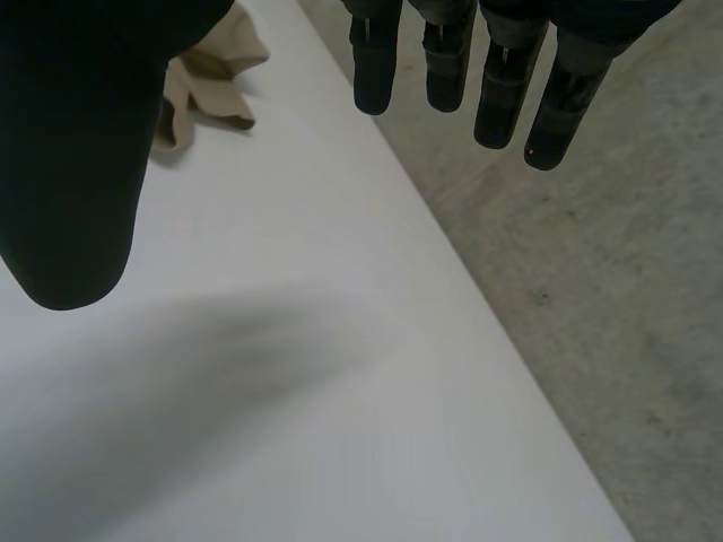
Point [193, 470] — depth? Roughly 23.7 centimeters.
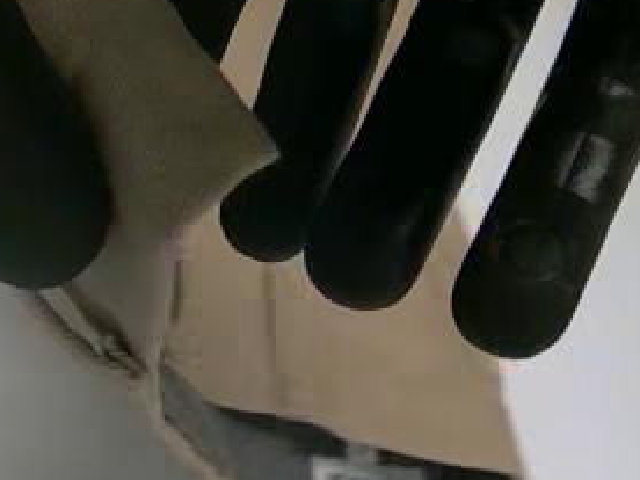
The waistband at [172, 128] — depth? Roughly 10.0 centimeters.
